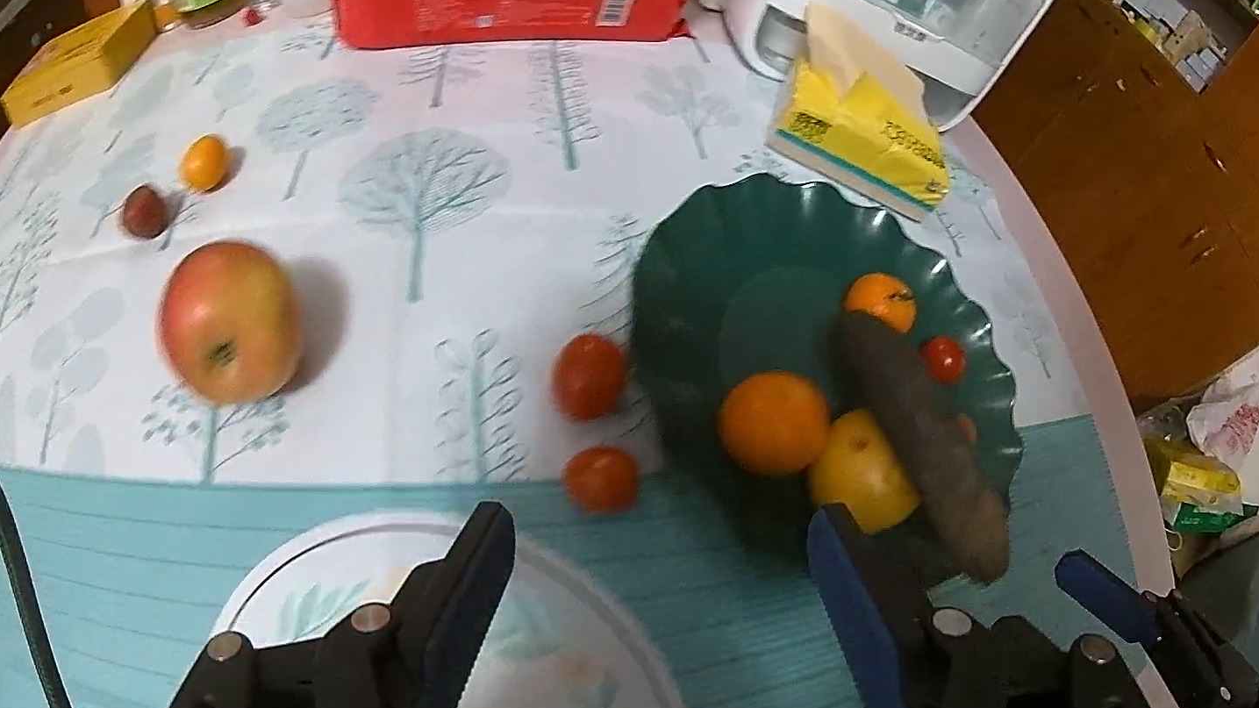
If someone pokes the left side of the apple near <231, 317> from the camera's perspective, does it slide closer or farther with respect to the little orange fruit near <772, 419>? closer
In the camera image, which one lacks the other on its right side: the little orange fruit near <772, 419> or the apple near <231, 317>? the little orange fruit
